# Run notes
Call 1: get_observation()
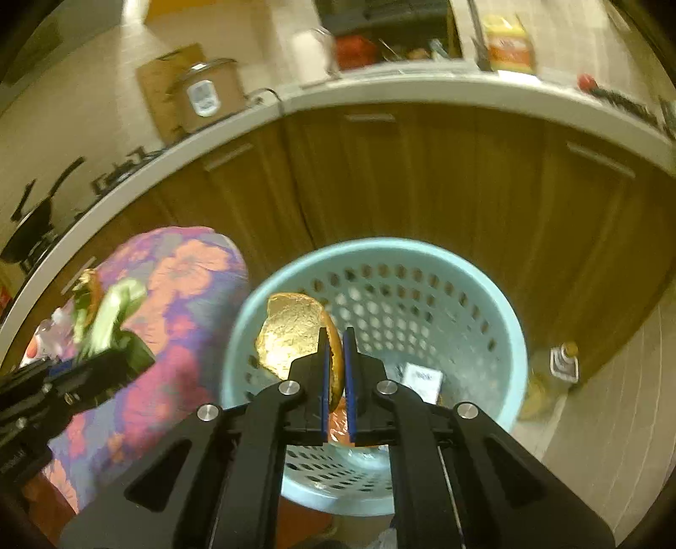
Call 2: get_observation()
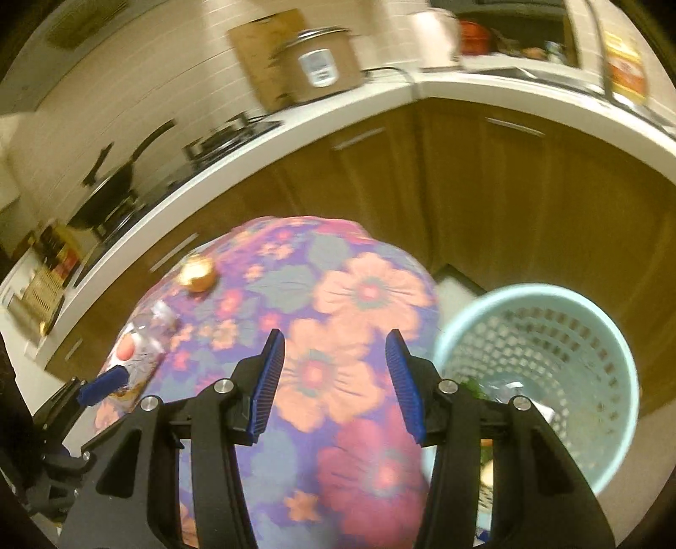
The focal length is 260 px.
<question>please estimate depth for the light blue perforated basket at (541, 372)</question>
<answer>~298 mm</answer>
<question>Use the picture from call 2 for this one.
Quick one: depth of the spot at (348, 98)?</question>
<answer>~539 mm</answer>
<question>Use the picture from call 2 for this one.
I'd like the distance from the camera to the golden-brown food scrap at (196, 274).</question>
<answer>~348 mm</answer>
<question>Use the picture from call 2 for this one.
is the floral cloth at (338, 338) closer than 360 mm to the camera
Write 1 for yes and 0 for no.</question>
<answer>1</answer>
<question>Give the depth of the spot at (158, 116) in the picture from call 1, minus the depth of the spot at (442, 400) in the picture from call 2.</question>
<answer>663 mm</answer>
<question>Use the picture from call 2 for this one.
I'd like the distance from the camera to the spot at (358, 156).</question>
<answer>~590 mm</answer>
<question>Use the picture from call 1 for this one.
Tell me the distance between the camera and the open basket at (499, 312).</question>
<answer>~194 mm</answer>
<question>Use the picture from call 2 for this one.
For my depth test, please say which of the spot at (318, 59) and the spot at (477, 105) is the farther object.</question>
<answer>the spot at (318, 59)</answer>
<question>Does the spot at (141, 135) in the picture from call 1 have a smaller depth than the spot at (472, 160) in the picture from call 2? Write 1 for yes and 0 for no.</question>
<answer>0</answer>
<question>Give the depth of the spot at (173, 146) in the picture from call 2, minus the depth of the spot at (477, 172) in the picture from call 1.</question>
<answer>355 mm</answer>
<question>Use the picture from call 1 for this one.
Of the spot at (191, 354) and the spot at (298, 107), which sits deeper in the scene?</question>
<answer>the spot at (298, 107)</answer>
